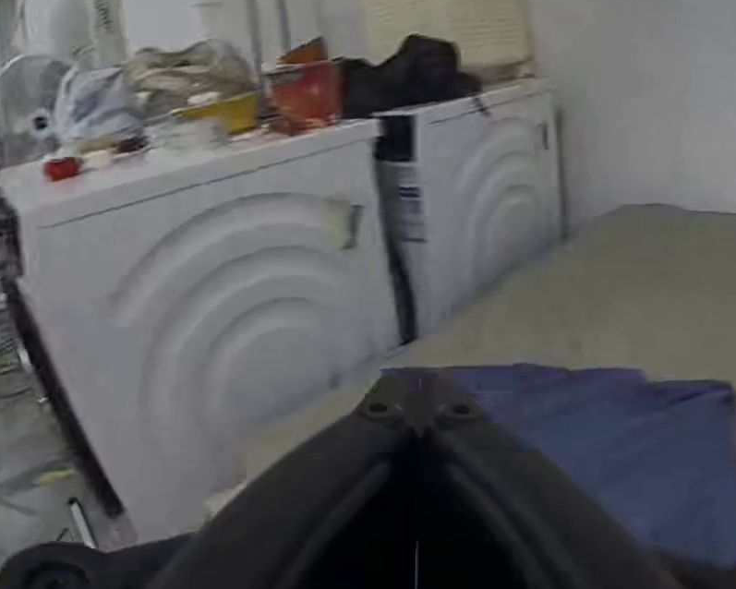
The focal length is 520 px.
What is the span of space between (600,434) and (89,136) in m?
0.891

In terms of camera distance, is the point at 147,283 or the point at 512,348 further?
the point at 512,348

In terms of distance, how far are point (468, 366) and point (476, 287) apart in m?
0.375

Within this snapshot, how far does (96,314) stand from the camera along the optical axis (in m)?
0.587

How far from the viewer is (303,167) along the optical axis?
2.410ft

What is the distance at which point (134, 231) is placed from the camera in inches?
23.30

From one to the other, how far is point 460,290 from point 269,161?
0.512 m

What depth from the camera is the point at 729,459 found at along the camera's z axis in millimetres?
461

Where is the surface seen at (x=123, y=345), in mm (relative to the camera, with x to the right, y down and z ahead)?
(-302, 76, 617)

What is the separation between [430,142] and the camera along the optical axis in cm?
89.9

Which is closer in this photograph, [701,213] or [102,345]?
[102,345]

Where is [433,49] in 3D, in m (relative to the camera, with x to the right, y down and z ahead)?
(0.128, -0.490, 0.964)

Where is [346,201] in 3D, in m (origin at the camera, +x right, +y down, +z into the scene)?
(-0.034, -0.143, 0.805)

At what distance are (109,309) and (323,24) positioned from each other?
4.997ft

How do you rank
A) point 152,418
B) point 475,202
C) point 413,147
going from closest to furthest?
point 152,418 → point 413,147 → point 475,202

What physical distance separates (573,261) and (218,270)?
2.222 feet

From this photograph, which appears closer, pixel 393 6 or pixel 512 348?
pixel 512 348

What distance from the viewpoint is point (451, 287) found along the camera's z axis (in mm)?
1029

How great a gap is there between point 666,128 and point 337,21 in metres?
1.160

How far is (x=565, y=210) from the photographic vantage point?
4.741 feet

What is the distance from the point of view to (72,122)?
31.97 inches

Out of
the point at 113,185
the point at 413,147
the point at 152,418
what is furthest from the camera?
the point at 413,147

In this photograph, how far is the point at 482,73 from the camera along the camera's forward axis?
1.105m
